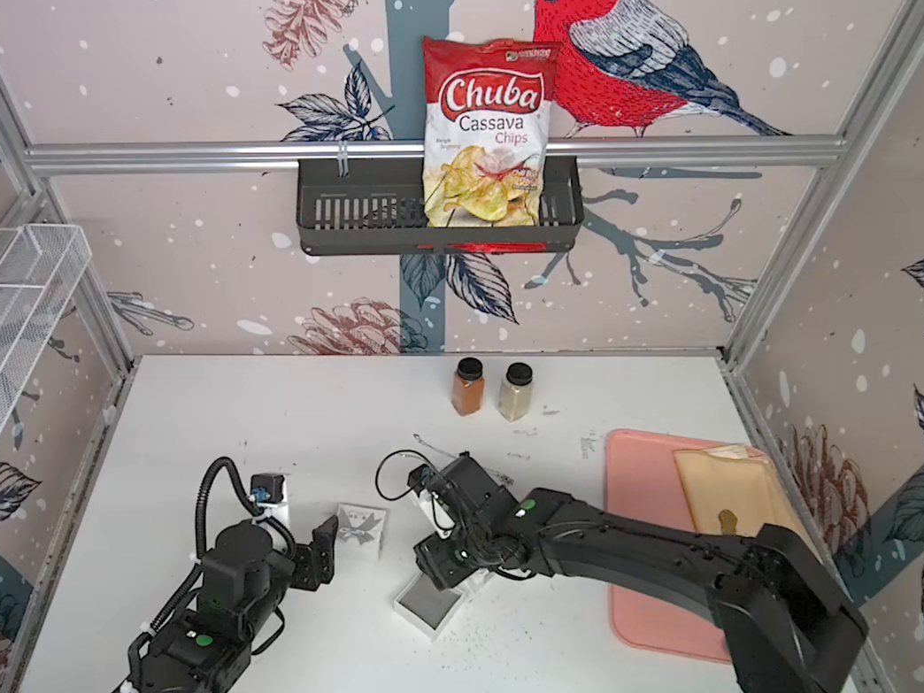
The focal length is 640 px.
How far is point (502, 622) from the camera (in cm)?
90.1
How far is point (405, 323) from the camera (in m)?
1.222
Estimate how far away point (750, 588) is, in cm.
51.1
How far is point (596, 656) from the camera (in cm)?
87.6
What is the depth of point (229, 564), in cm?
61.7
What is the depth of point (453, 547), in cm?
77.8
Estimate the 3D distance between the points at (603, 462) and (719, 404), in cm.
26.4
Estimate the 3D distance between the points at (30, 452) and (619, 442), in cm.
94.8
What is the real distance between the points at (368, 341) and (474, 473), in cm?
60.0
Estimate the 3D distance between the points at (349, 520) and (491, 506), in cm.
32.3
